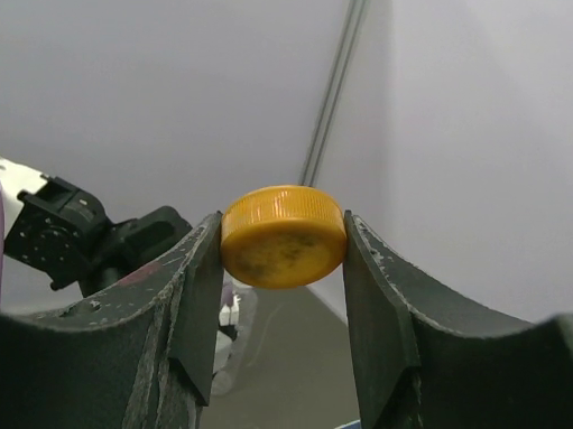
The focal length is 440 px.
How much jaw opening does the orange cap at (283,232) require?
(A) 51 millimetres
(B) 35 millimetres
B
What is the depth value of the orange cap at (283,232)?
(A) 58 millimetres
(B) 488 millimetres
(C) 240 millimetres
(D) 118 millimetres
D
